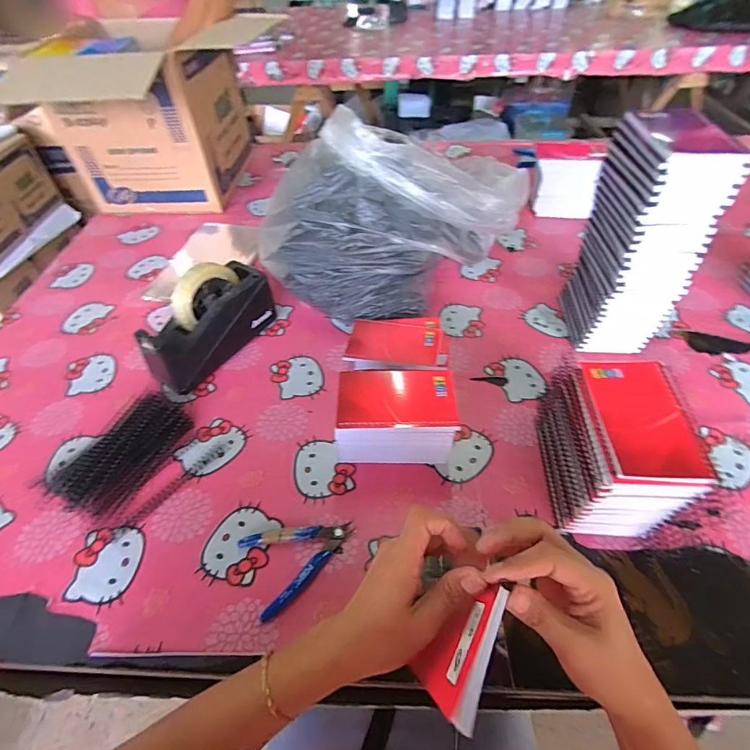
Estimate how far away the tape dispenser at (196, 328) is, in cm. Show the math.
Edge pixels: (149, 371), (263, 273)
Physical size across the view ≈ 22.3 cm
Size in the image = √((263 - 149)² + (371 - 273)²) = 150 px
Focal length ≈ 420 px
Depth = focal length × physical size / size in the image = 420 × 22.3 / 150 = 62.4 cm
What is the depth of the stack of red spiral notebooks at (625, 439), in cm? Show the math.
Edge pixels: (539, 453), (708, 454)
Physical size across the view ≈ 17.5 cm
Size in the image = √((708 - 539)² + (454 - 453)²) = 169 px
Depth = focal length × physical size / size in the image = 420 × 17.5 / 169 = 43.5 cm
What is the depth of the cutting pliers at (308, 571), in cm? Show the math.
Edge pixels: (349, 524), (261, 623)
Physical size across the view ≈ 14.0 cm
Size in the image = √((349 - 261)² + (623 - 524)²) = 132 px
Depth = focal length × physical size / size in the image = 420 × 14.0 / 132 = 44.5 cm
